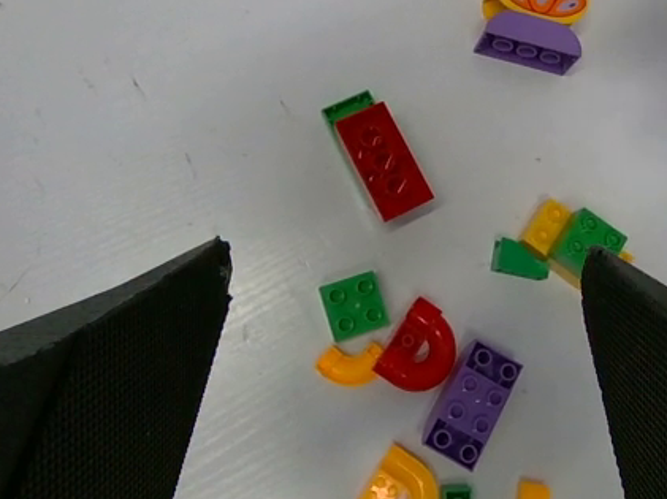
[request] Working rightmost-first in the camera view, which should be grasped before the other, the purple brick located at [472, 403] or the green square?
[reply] the purple brick
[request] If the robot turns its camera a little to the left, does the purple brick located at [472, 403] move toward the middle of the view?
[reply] no
